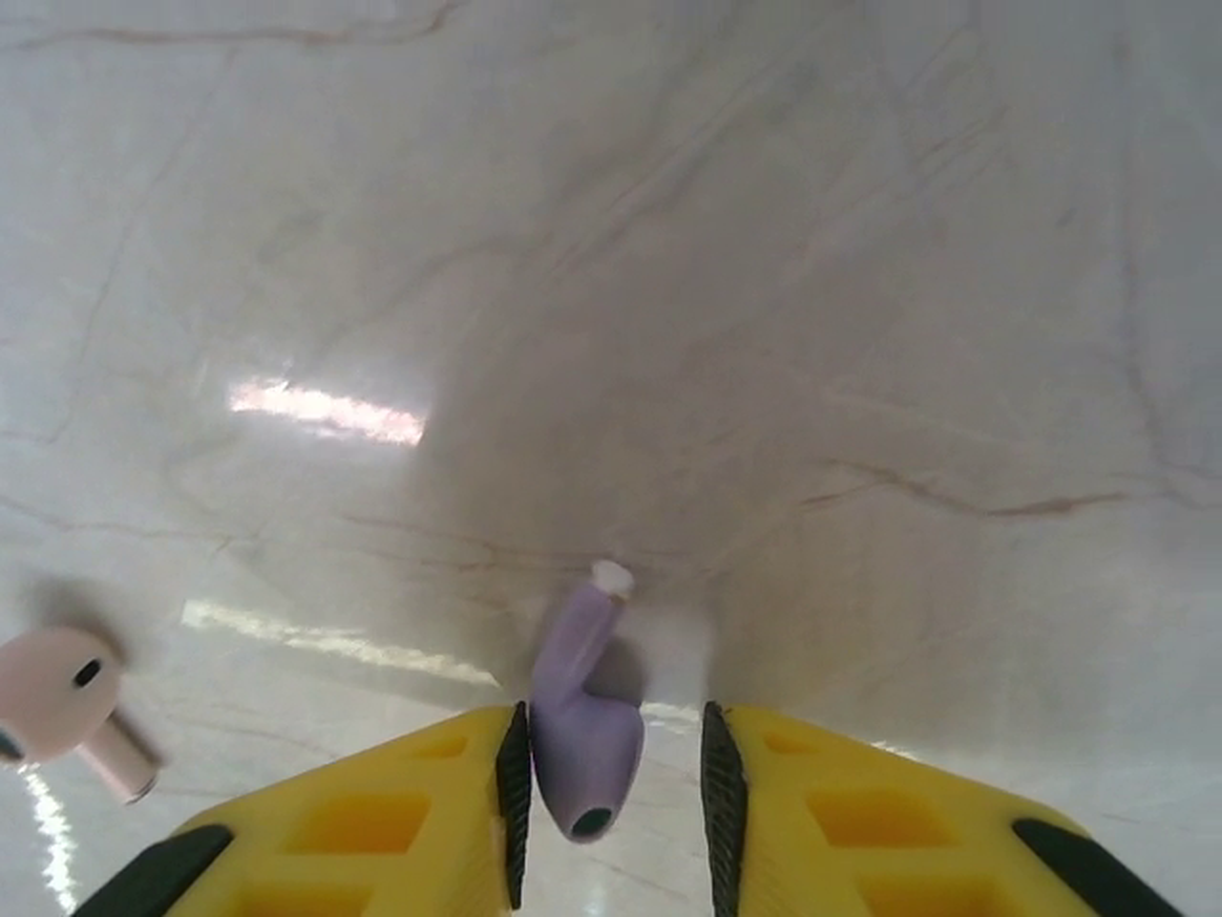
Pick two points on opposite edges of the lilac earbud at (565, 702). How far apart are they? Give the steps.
True size ≈ 1.2 cm
Edge pixels: (531, 702), (625, 702)
Size in the image = 625 - 531 = 94 px
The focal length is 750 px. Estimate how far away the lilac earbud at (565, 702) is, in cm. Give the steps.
Distance = focal length × true size / size in the image = 750 × 1.2 / 94 = 9.6 cm
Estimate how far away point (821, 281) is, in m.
0.067
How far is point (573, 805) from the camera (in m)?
0.090
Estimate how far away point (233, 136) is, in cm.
6.6
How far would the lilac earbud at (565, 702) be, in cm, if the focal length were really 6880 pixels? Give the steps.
Distance = focal length × true size / size in the image = 6880 × 1.2 / 94 = 87.8 cm
